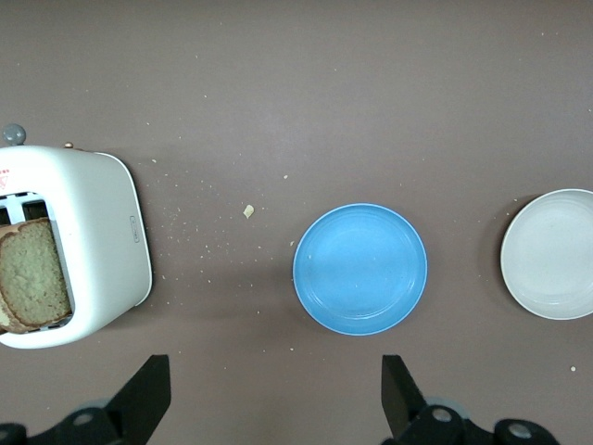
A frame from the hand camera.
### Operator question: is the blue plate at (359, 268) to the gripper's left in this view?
Nope.

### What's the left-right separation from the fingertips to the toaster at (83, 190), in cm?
The left/right displacement of the toaster at (83, 190) relative to the tool tip is 23.1 centimetres to the left.

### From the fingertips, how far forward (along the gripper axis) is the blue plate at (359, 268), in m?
Measured along the approach axis, the fingertips are short of the blue plate at (359, 268) by 0.382 metres.

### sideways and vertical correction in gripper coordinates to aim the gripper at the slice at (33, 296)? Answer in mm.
The in-plane displacement from the gripper axis to the slice at (33, 296) amounts to 281 millimetres to the left and 34 millimetres down.

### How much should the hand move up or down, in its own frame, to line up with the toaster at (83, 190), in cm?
The up/down move of the end effector in its own frame that lines it up with the toaster at (83, 190) is 8.2 centimetres up.

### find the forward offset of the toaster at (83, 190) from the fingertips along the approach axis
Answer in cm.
Along where the gripper points, the separation between its tips and the toaster at (83, 190) is 24.1 centimetres.

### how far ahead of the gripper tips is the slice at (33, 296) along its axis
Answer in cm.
Counting only the direction the gripper points, the slice at (33, 296) is ahead of the jaw tips by 22.2 centimetres.

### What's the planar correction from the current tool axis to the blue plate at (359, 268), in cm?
The in-plane displacement from the gripper axis to the blue plate at (359, 268) amounts to 10.0 centimetres to the right and 3.5 centimetres down.

